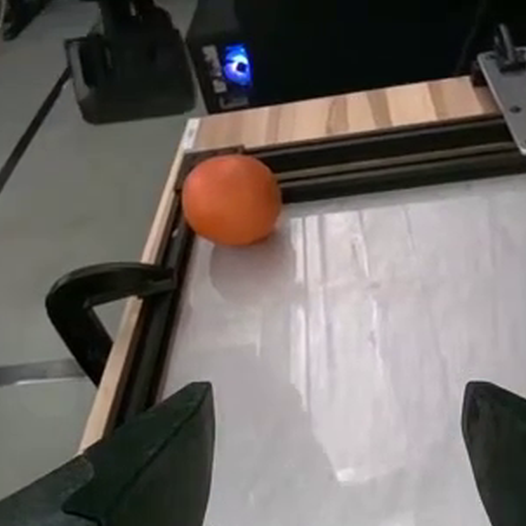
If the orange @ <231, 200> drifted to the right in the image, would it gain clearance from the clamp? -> yes
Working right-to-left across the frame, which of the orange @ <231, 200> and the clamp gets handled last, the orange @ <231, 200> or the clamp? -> the clamp
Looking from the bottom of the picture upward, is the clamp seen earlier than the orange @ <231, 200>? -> yes
